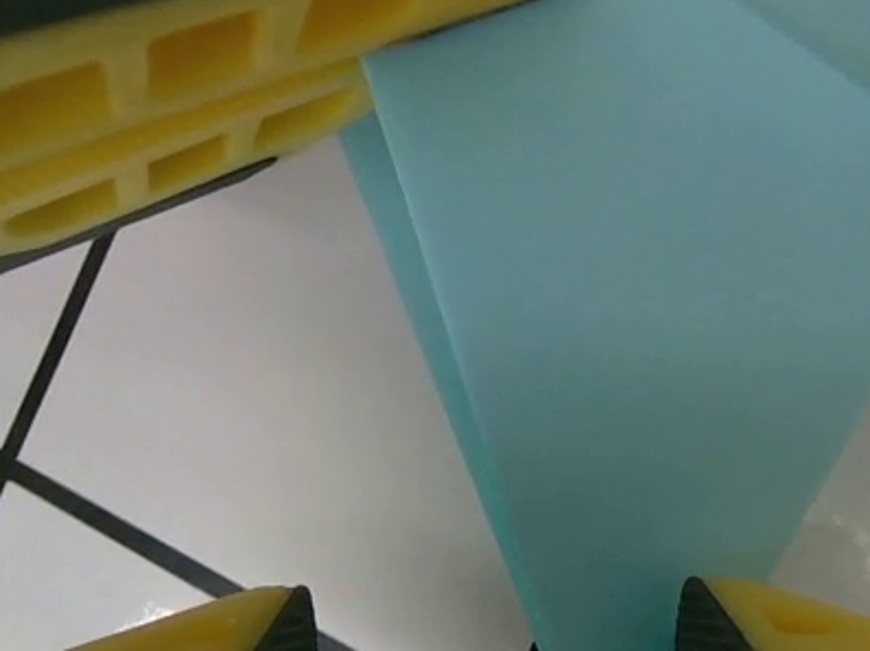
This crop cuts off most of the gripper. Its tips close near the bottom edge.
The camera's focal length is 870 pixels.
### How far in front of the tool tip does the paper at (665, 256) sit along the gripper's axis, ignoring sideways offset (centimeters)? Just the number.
1.8

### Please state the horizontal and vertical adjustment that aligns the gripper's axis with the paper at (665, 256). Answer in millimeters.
18 to the right; 36 up

